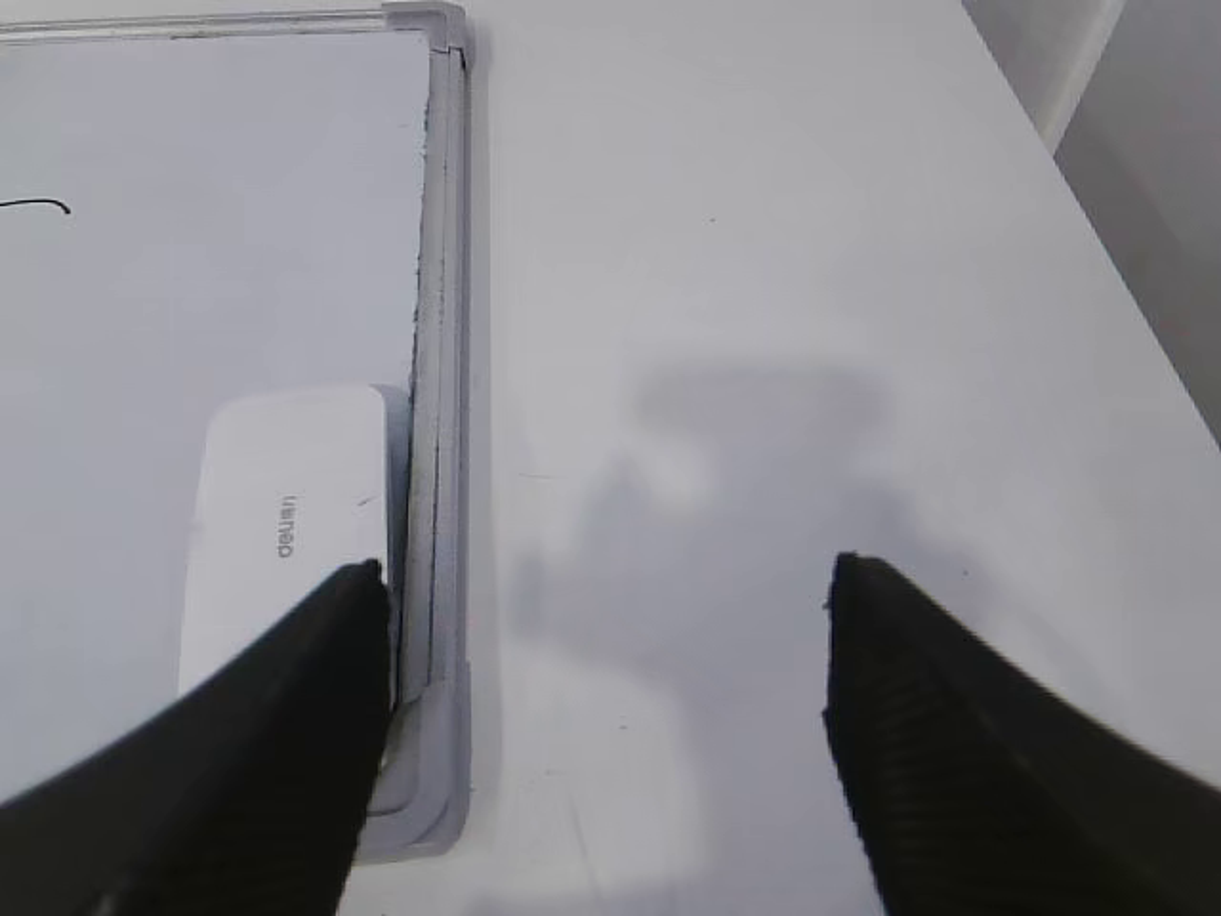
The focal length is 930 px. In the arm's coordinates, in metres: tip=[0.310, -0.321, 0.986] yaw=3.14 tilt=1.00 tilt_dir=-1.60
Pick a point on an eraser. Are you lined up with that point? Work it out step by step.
Eraser: pixel (277, 533)
Where the gripper would land if it went straight down: (570, 850)
Gap right in the image ≈ -0.092 m
Gap up in the image ≈ 0.088 m
Image right, in the arm's axes = (cos(yaw), sin(yaw)) = (cos(3.14), sin(3.14)) = (-1.000, 0.002)
Image up, in the arm's axes = (-sin(yaw), cos(yaw)) = (-0.002, -1.000)
Move = gap right × image right + gap up × image up = -0.092 × (-1.000, 0.002) + 0.088 × (-0.002, -1.000) = (0.092, -0.088) m
New position = tip + move = (0.310, -0.321) + (0.092, -0.088) = (0.402, -0.409) m
Length of the move = √(0.092² + (-0.088)²) = 0.127 m
Lined up (within 0.02 m)? 0.127 ≥ 0.02, so no
